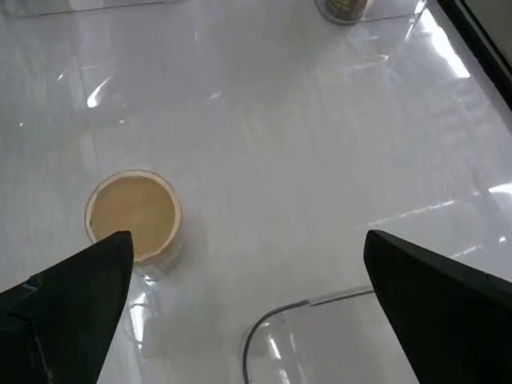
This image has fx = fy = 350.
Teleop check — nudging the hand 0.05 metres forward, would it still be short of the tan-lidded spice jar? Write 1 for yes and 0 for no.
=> 1
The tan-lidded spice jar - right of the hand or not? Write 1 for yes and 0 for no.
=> 0
